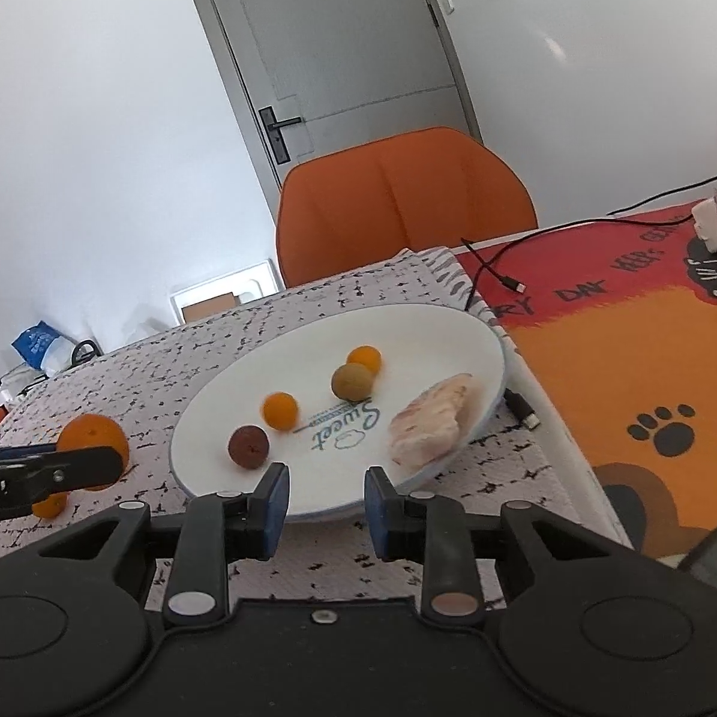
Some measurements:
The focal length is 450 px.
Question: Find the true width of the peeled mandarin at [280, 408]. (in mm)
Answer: About 24 millimeters across.

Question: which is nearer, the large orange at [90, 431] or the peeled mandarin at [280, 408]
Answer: the large orange

